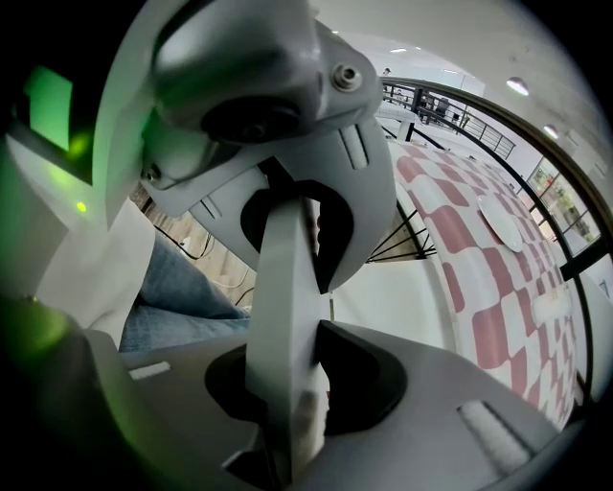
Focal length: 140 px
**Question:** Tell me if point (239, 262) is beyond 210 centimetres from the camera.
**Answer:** Nope.

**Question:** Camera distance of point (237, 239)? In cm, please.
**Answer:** 9.2 centimetres.

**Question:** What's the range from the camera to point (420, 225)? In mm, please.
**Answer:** 917 millimetres.

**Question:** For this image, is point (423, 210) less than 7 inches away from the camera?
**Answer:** Nope.

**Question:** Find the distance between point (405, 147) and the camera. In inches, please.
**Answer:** 12.5 inches.

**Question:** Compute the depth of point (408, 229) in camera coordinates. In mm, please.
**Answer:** 1014 millimetres.

